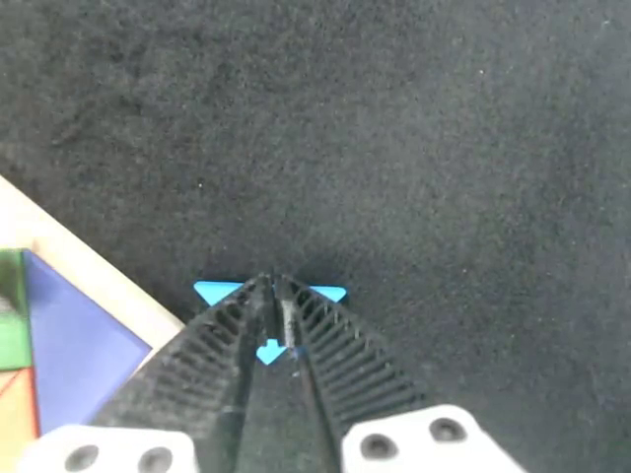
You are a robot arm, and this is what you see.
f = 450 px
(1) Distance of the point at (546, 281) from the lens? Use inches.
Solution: roughly 6.2 in
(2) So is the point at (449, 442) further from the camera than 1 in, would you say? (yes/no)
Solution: yes
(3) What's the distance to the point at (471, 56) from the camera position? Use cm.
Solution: roughly 15.4 cm
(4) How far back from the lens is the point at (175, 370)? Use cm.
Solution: roughly 9.2 cm
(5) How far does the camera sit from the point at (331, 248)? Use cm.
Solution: roughly 15.1 cm
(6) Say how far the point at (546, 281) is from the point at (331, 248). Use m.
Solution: roughly 0.076 m
